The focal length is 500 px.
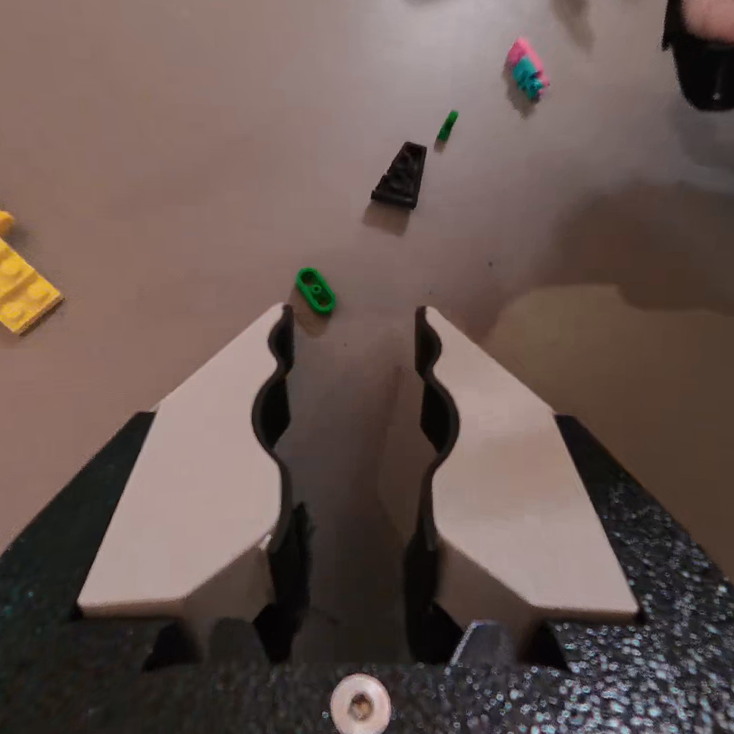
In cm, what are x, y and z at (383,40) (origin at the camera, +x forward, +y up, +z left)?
(18.9, 12.5, -0.6)

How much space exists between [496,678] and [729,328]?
0.191 metres

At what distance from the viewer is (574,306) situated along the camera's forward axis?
179mm

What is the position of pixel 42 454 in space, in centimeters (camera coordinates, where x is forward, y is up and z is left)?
(13.2, -2.3, 8.7)

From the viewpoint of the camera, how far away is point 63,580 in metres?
0.064

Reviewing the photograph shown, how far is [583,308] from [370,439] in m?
0.092

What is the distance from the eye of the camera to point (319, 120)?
0.175 metres

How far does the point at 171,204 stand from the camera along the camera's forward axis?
15.6 cm

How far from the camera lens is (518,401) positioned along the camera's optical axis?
0.098 meters

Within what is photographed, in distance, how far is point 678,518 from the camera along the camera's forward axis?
16.8 centimetres

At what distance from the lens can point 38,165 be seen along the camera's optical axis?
150 mm

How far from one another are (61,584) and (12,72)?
0.555ft

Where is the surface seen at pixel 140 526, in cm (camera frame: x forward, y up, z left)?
(7.2, -2.3, 3.3)

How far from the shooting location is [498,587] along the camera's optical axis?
0.220ft

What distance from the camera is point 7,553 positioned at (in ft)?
0.220

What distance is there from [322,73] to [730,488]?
205 millimetres
